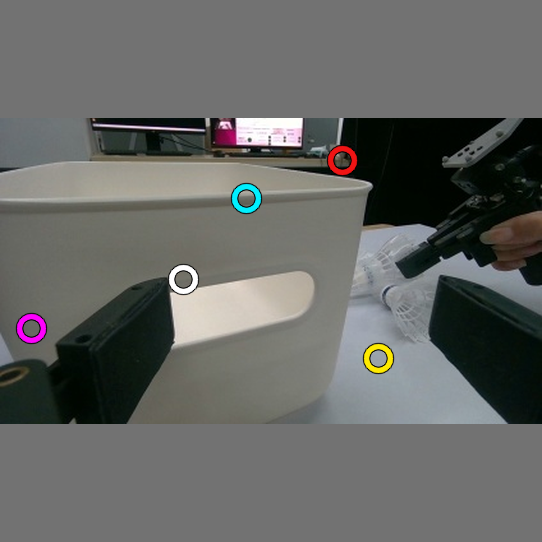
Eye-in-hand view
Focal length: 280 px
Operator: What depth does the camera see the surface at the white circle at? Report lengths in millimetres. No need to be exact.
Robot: 109 mm
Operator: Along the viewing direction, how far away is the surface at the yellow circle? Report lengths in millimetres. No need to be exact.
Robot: 240 mm
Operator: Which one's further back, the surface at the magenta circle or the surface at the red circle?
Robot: the surface at the red circle
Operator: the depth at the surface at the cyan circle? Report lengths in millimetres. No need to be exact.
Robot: 107 mm
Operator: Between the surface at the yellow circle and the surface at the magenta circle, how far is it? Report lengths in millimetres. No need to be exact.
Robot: 234 mm
